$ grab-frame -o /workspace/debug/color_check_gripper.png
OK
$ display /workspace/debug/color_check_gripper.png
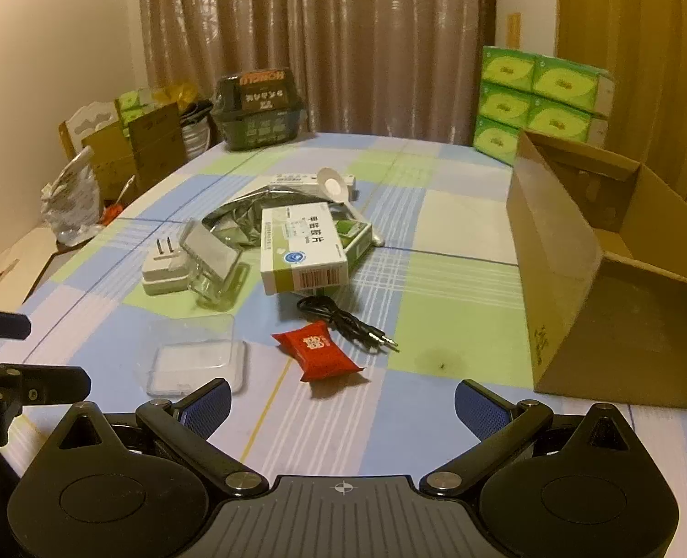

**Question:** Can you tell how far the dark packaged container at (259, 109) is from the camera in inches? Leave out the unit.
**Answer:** 25.1

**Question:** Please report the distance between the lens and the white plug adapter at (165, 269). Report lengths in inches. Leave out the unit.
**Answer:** 12.7

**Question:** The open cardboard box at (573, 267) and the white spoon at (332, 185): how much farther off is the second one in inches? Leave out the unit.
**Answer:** 10.8

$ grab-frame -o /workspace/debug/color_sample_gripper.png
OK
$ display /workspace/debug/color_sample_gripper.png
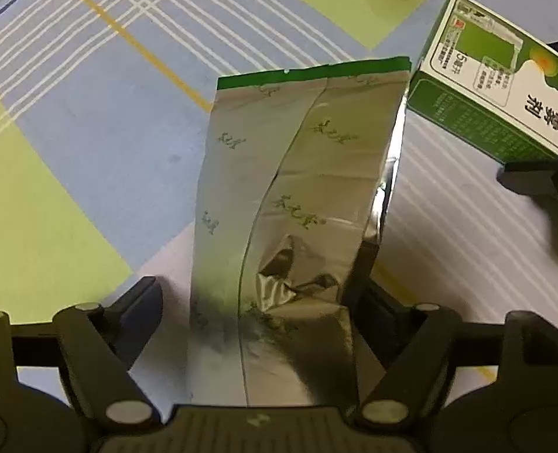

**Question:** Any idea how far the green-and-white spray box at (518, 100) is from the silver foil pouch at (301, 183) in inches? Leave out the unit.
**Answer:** 4.3

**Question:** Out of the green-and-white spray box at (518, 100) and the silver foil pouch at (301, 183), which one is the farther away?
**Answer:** green-and-white spray box

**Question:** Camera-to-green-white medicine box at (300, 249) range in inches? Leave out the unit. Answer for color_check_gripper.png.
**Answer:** 11.5

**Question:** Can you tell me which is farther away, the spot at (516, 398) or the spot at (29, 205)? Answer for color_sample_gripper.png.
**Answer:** spot at (29, 205)

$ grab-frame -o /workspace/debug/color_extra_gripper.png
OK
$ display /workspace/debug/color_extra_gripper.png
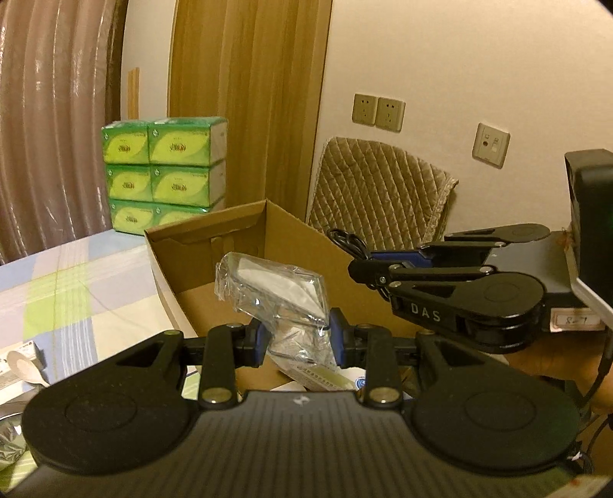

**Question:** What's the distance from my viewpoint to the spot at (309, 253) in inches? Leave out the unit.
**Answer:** 16.6

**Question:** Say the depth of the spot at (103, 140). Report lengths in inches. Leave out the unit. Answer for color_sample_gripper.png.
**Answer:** 6.9

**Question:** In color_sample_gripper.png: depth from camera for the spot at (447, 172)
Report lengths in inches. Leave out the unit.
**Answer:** 7.1

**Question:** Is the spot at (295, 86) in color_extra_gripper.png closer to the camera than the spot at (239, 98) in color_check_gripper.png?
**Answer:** no

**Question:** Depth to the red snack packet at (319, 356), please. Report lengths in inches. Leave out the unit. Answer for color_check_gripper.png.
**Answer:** 9.4

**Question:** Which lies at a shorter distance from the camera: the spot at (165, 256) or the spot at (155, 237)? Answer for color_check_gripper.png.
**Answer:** spot at (165, 256)

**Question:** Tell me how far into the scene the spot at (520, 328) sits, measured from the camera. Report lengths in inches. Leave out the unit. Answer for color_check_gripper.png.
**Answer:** 11.2

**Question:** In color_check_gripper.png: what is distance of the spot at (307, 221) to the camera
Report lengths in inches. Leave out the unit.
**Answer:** 13.1

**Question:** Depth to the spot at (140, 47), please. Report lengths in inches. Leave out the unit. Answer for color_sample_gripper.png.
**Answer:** 7.4

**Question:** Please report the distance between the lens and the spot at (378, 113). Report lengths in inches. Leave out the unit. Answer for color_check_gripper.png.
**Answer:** 59.3

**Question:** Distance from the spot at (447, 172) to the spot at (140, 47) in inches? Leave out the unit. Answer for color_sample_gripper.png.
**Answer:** 6.0

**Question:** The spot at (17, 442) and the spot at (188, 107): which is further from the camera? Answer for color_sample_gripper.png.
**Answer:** spot at (188, 107)

